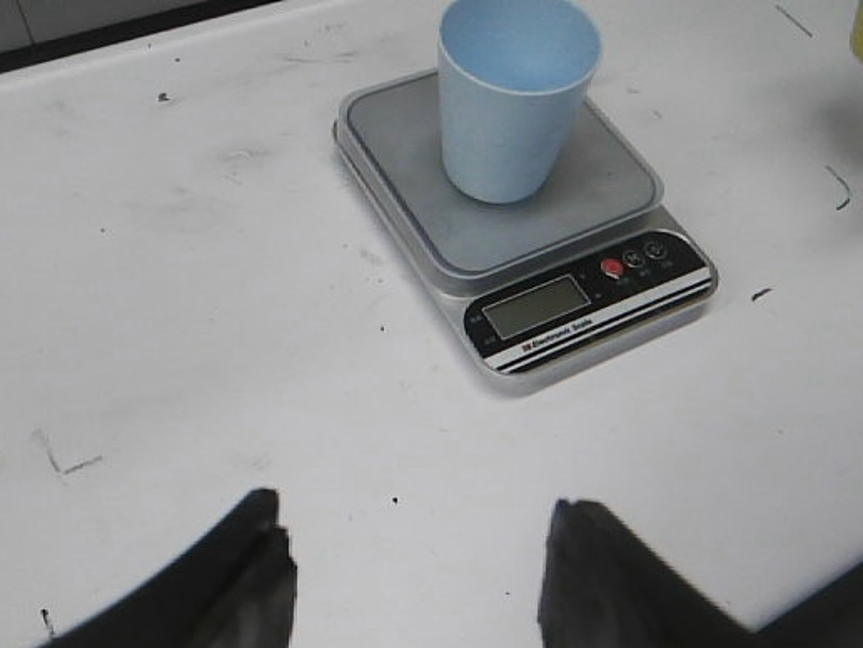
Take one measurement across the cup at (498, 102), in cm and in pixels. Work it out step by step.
True size ≈ 6.6 cm
Edges: (439, 102), (581, 102)
Apparent size = 581 - 439 = 142 px
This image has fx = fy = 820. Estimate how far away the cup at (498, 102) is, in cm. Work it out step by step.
Depth = focal length × true size / apparent size = 820 × 6.6 / 142 = 38.1 cm
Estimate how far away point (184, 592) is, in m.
0.086
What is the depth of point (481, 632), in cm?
34.8
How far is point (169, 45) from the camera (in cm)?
53.4
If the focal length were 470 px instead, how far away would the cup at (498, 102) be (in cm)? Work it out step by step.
Depth = focal length × true size / apparent size = 470 × 6.6 / 142 = 21.8 cm
